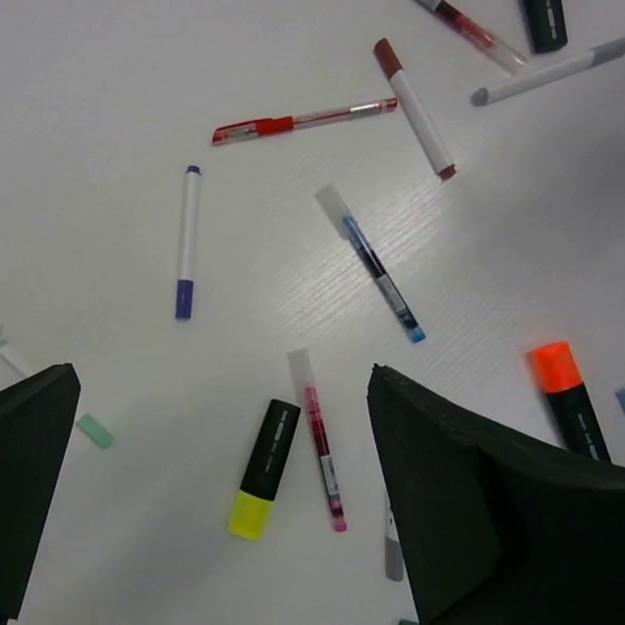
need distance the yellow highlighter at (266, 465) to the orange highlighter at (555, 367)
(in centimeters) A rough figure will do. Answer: 22 cm
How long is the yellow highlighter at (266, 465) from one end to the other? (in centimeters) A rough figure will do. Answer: 10 cm
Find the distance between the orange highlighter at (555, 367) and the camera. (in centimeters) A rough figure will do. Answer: 37 cm
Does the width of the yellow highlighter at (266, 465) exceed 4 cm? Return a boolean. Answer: False
